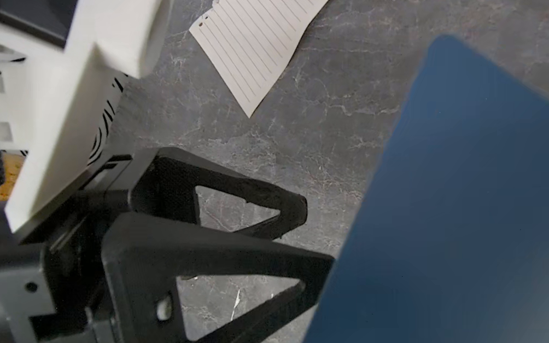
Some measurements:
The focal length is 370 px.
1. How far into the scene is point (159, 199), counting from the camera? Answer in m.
Around 0.190 m.
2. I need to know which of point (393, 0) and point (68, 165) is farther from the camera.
The farther one is point (393, 0).
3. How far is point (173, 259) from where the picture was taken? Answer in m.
0.115 m or so.
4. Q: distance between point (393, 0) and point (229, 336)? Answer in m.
Close to 0.239 m.
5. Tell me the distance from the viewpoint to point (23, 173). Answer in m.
0.131 m or so.
